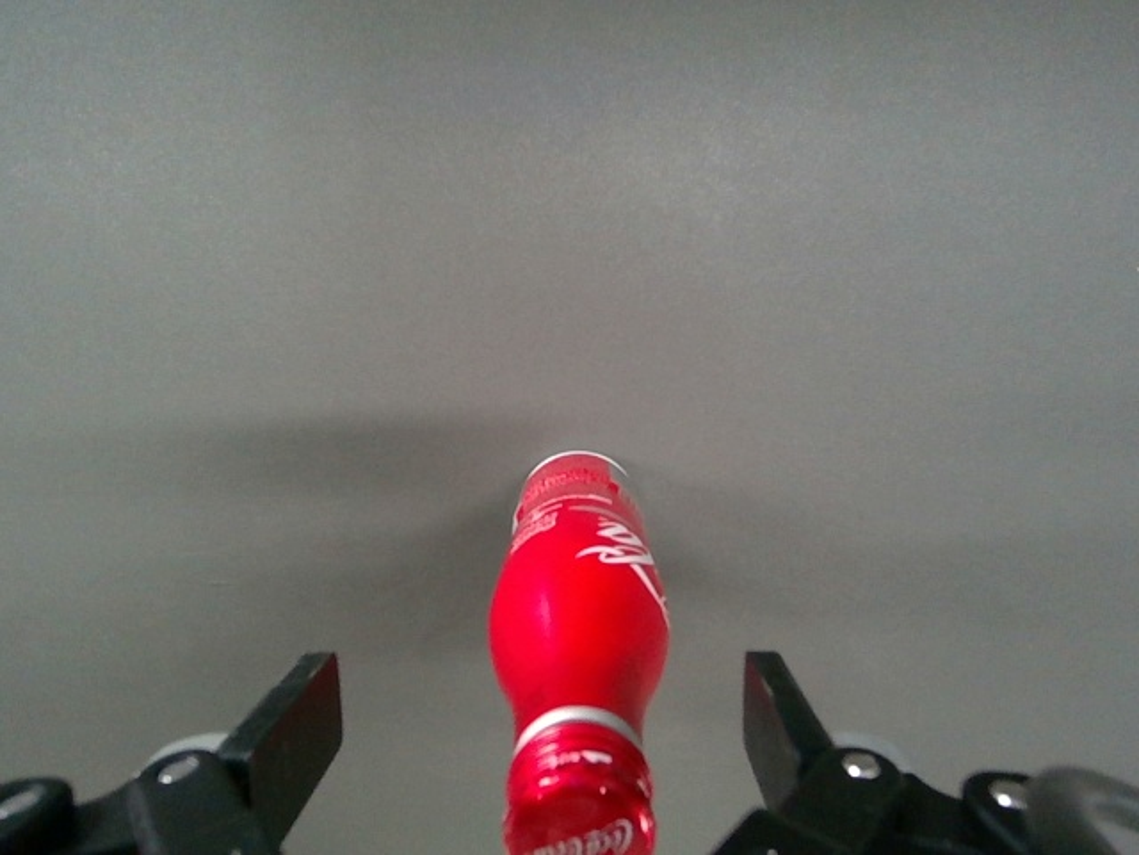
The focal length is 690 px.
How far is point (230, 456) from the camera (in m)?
0.28
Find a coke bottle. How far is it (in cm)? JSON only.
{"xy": [577, 643], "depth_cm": 14.7}
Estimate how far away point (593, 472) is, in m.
0.25
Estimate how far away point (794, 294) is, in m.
0.28
